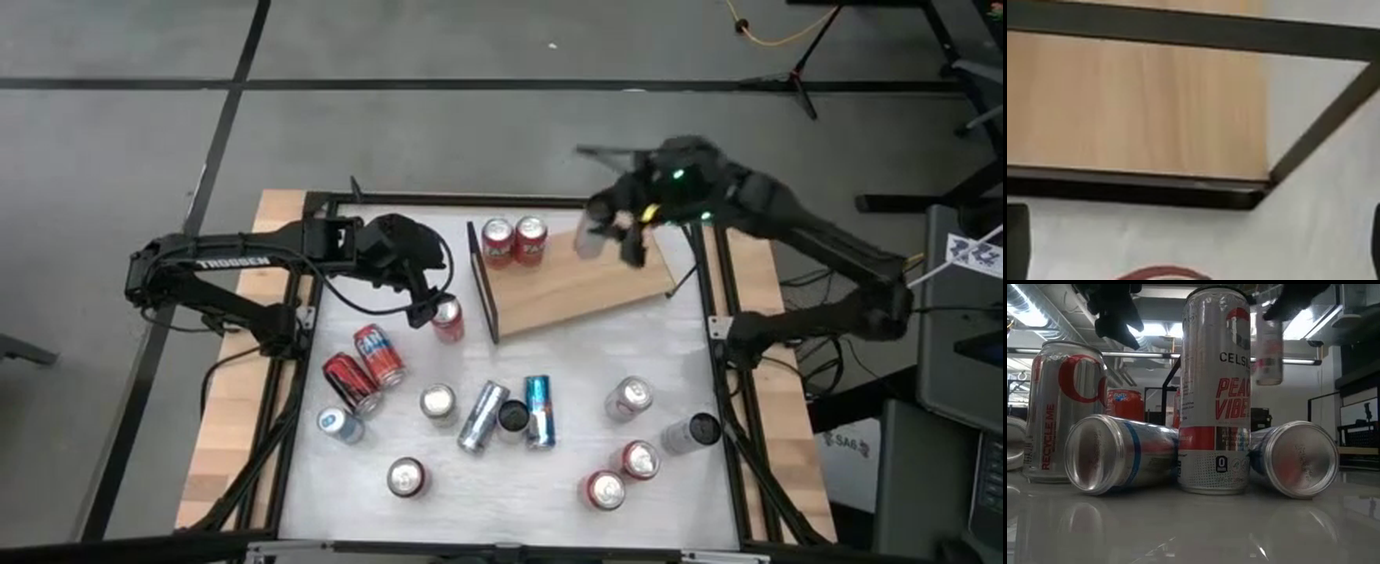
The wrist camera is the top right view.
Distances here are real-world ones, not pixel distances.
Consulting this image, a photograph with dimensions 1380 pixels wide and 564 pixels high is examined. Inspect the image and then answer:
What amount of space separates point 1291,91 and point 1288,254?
0.322 feet

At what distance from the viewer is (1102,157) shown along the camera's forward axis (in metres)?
0.295

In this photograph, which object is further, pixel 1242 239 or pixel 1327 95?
pixel 1327 95

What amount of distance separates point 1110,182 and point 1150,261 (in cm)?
4.8

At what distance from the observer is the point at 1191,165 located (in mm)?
301

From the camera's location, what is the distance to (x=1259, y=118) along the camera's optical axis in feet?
1.040

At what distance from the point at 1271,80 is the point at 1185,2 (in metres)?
0.076

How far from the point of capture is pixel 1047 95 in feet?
0.992

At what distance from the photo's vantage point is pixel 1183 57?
0.323 m

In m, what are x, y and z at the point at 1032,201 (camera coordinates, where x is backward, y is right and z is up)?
(-0.328, -0.088, -0.033)

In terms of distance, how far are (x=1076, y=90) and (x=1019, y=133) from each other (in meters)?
0.036

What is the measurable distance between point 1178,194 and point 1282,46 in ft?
0.592

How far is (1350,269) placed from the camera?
34.2 centimetres

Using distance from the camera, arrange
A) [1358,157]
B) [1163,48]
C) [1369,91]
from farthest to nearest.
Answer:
1. [1358,157]
2. [1163,48]
3. [1369,91]

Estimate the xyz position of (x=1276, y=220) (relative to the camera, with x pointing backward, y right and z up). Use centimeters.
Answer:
(-34.5, 4.5, -4.4)

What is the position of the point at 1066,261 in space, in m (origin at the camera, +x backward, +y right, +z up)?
(-0.319, -0.067, -0.064)

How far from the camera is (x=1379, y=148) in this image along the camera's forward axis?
37.1 cm

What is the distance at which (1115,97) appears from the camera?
30.8cm

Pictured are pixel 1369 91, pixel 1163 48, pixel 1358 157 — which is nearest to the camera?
pixel 1369 91

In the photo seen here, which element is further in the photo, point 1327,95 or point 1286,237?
point 1327,95

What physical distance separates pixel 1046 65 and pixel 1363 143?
19.0 centimetres

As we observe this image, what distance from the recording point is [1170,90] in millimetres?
314

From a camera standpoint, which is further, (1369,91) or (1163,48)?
(1163,48)
